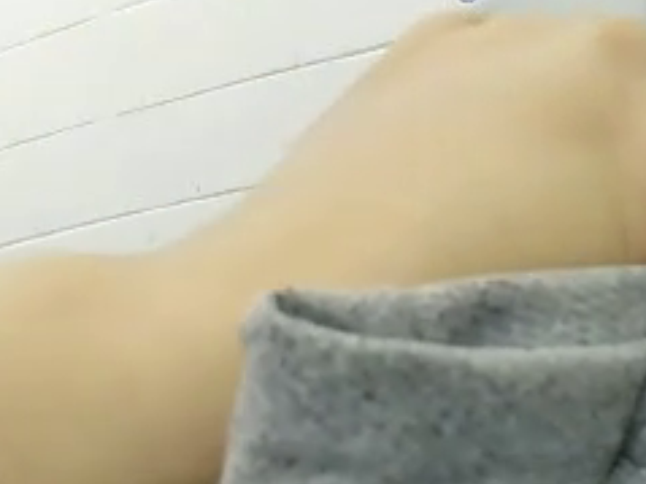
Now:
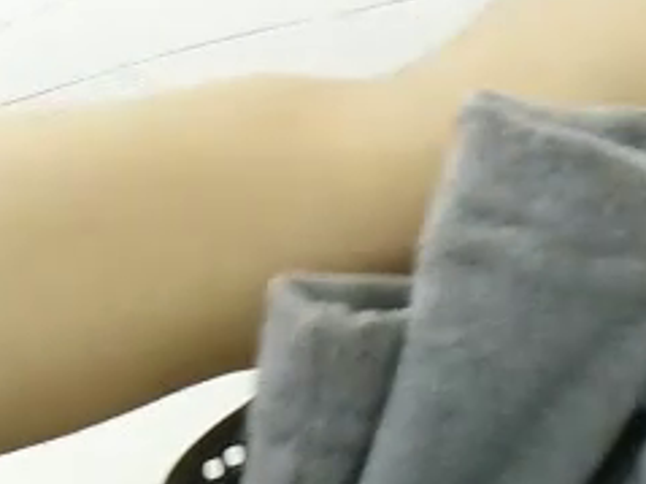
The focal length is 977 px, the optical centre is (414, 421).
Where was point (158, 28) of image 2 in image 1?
out of view
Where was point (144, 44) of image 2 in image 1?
out of view
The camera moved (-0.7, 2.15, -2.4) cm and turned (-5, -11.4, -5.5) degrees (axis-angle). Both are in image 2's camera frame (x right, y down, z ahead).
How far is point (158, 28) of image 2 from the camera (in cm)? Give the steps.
Match in image 1: out of view, so can't triangulate
Depth by eye: about 190.6 cm
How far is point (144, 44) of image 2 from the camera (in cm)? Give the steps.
Match in image 1: out of view, so can't triangulate
Depth by eye: about 193.9 cm
